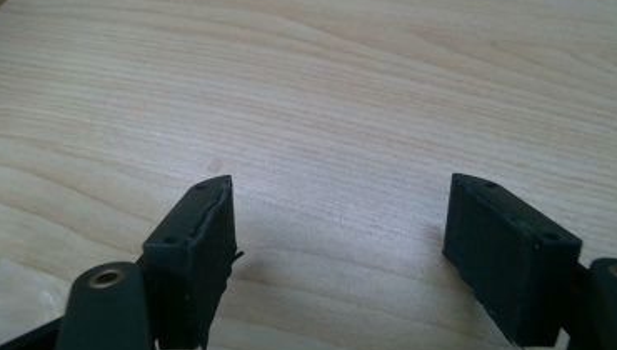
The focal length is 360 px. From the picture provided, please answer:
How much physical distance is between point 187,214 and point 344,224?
5.4cm

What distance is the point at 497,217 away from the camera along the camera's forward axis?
0.234 feet

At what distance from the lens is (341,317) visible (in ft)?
0.33

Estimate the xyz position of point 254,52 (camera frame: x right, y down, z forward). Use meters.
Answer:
(-0.024, -0.054, 0.160)

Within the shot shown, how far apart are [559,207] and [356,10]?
118 mm

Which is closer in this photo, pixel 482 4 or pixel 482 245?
pixel 482 245

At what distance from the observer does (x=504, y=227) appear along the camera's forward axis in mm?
69

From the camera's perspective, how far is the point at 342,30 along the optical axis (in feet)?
0.53

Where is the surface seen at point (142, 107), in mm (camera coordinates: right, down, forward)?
(-68, -28, 149)

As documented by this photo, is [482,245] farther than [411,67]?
No

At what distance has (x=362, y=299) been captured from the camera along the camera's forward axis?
10.3cm

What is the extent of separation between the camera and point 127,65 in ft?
0.54

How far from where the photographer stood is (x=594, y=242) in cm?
10.4

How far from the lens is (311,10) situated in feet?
0.56

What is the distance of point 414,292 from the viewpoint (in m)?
0.10

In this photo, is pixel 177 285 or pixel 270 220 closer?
pixel 177 285

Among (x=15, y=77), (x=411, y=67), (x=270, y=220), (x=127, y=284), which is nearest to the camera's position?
(x=127, y=284)

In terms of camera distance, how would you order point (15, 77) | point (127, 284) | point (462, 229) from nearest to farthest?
point (127, 284) < point (462, 229) < point (15, 77)

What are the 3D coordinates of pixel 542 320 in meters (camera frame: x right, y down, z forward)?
(0.043, 0.027, 0.066)

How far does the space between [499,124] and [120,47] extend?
0.17m

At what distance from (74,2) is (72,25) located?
2.1cm

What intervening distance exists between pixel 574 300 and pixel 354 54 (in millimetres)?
120

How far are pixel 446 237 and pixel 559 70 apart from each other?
8.7cm
